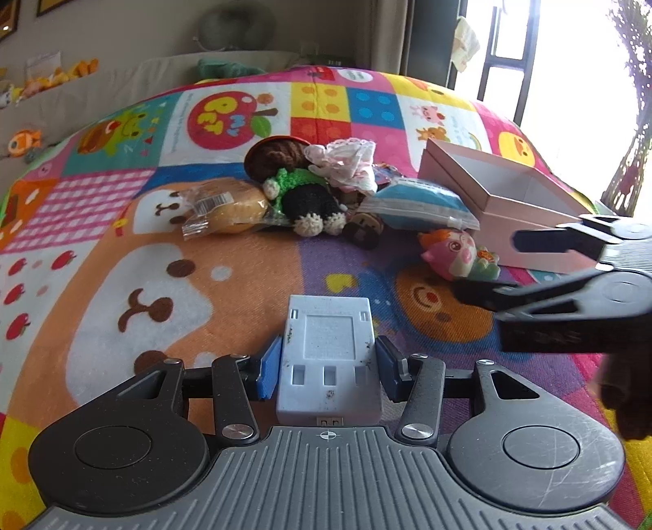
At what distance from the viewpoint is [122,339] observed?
152 millimetres

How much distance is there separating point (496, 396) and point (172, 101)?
574 millimetres

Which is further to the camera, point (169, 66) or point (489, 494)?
point (169, 66)

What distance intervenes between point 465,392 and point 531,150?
701mm

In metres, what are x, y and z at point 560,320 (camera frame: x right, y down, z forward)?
(0.101, 0.022, 0.102)

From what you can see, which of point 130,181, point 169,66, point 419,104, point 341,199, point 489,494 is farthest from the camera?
point 169,66

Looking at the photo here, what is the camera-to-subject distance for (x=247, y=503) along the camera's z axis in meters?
0.040

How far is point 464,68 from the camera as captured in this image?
4.123ft

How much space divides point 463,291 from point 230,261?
0.556ft

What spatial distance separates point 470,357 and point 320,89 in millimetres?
488

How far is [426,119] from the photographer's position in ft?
1.633

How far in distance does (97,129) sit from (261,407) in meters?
0.550

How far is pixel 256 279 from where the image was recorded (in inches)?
8.38

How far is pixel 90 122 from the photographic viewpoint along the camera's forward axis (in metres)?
0.874

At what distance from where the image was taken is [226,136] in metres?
0.413

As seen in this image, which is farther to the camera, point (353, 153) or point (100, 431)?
point (353, 153)

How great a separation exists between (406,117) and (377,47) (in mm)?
479

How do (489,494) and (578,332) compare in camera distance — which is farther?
(578,332)

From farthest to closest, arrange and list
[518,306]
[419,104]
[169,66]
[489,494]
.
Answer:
[169,66] > [419,104] > [518,306] > [489,494]

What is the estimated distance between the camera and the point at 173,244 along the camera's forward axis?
232 millimetres

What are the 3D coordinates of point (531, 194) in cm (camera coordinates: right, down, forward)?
(32.1, -11.8, 39.1)

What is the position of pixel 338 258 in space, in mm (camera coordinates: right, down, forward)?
(9, -9, 243)

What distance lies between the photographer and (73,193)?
1.058ft
